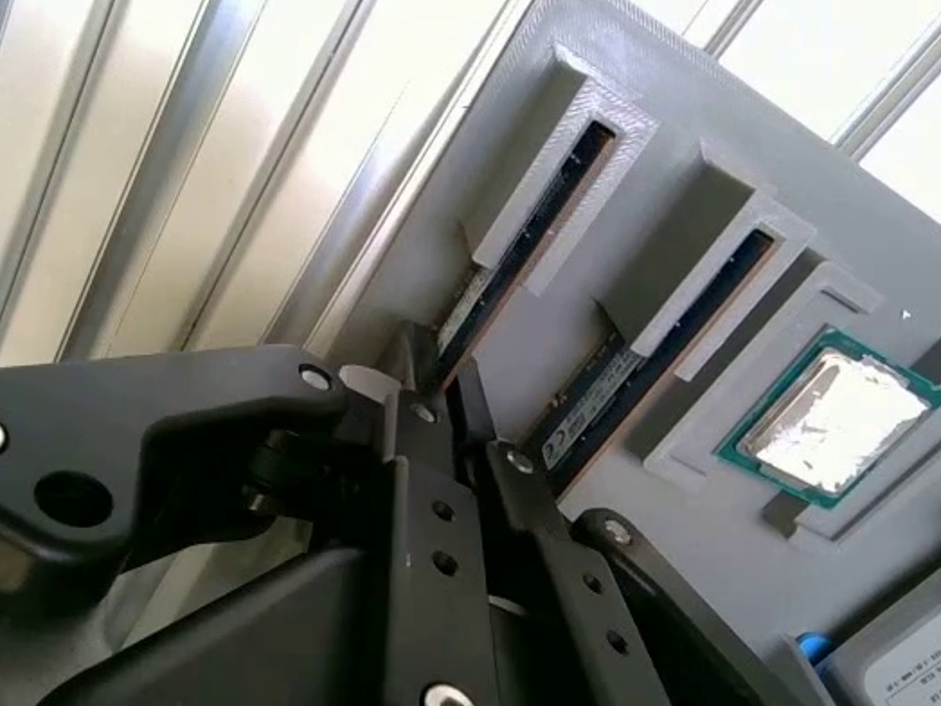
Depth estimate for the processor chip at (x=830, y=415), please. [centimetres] approx. 15.6 centimetres
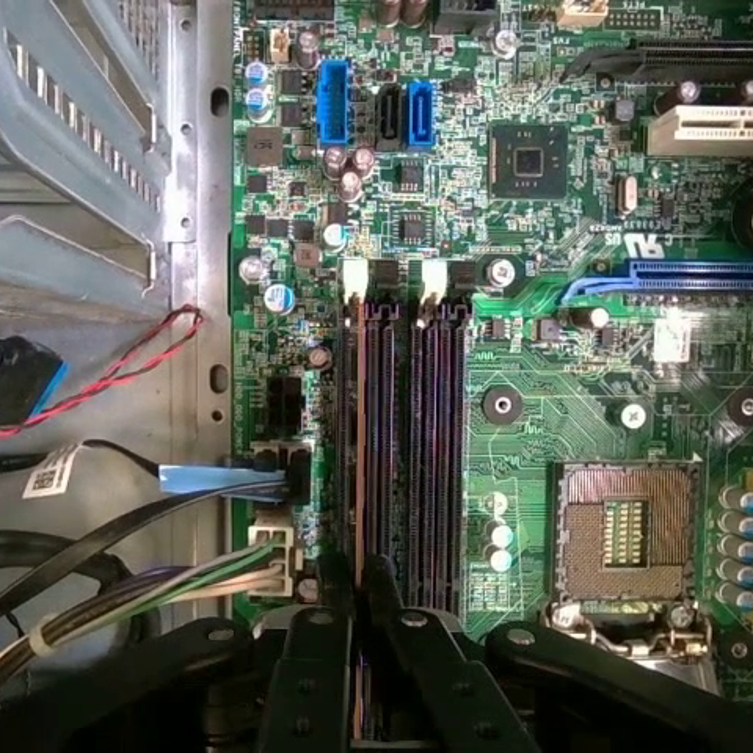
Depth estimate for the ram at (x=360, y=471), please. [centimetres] approx. 17.2 centimetres
